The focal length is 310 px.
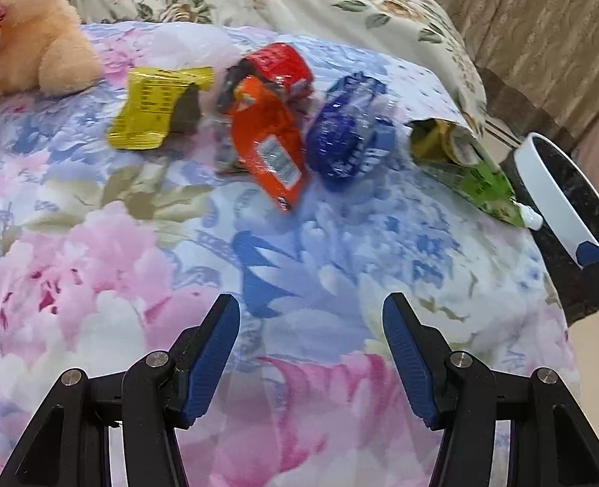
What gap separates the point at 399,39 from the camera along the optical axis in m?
0.571

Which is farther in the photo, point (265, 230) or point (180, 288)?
point (265, 230)

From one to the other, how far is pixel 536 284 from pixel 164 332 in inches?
9.86

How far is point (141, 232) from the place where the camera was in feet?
0.482

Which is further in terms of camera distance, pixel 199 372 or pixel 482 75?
pixel 482 75

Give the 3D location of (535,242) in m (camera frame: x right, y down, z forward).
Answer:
(0.212, 0.004, 0.223)

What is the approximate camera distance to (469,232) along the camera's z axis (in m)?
0.203

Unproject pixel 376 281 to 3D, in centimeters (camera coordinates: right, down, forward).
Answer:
(4.1, 2.1, 16.3)

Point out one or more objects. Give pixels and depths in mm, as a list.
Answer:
- floral quilt [70,267]: 125 mm

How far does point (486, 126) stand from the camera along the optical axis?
1.458 metres

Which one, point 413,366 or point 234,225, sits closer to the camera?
point 413,366

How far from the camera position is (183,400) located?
0.222 feet

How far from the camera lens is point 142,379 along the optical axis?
0.069 m

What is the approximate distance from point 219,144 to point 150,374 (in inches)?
6.25

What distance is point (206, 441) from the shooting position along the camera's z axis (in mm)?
104

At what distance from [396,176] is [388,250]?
0.068 meters

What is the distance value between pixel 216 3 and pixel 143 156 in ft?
2.408

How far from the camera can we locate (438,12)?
728 millimetres
